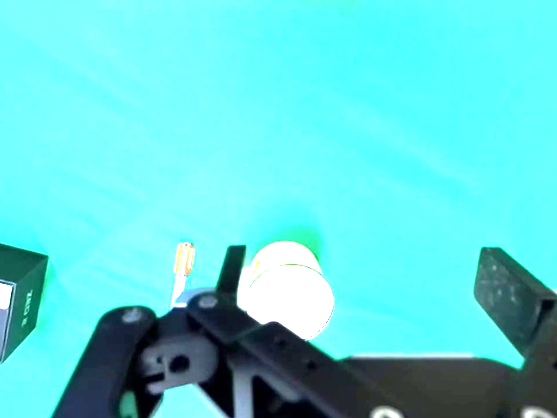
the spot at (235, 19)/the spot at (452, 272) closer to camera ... The spot at (235, 19)
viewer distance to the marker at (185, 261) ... 50.3 centimetres
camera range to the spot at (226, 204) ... 50.1 centimetres
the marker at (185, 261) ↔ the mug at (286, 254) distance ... 12.5 centimetres
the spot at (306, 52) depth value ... 45.6 centimetres
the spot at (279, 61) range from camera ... 45.6 centimetres
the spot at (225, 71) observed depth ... 45.7 centimetres
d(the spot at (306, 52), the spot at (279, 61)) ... 3.0 centimetres
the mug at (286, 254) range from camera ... 46.5 centimetres
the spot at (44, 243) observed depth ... 50.2 centimetres
